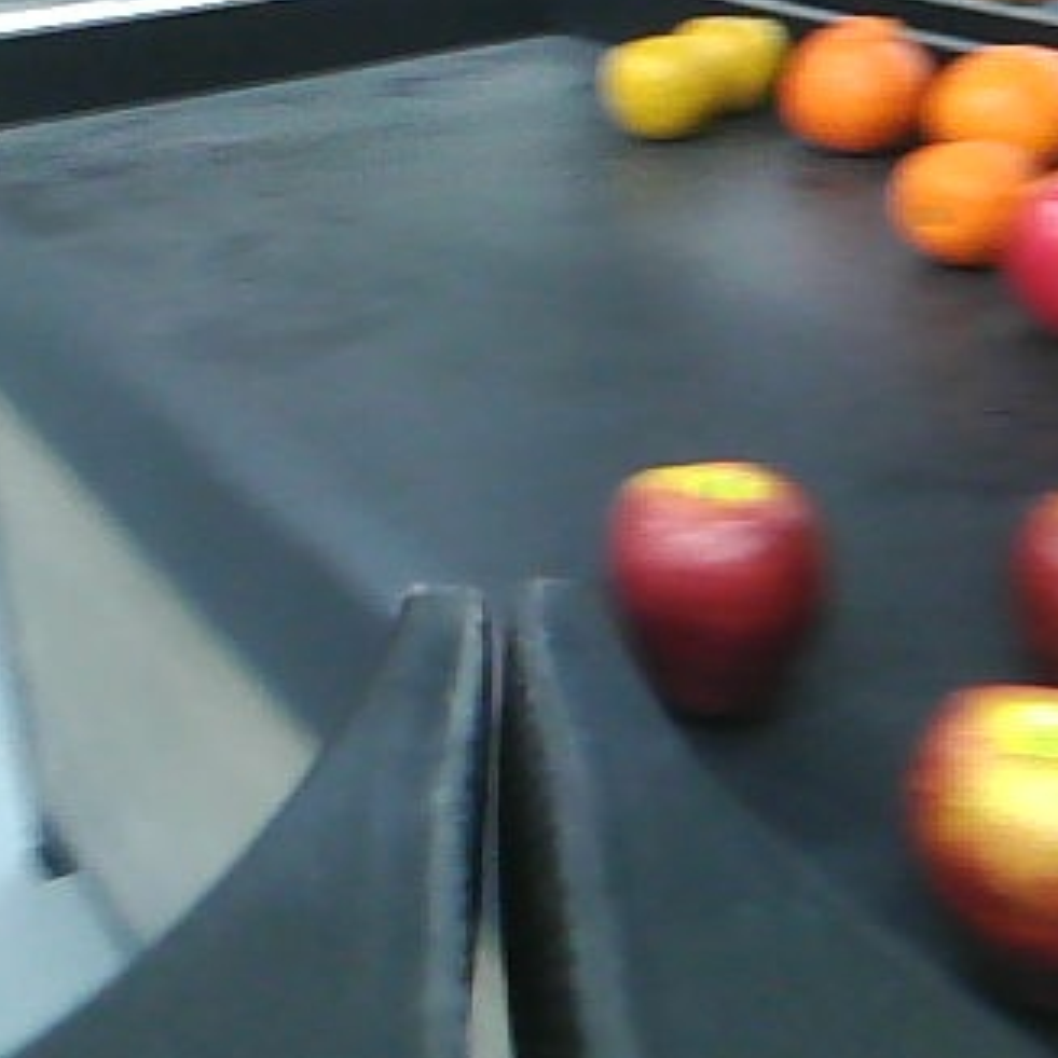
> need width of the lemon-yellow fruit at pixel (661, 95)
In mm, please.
86 millimetres
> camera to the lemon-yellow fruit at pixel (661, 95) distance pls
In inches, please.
46.3 inches
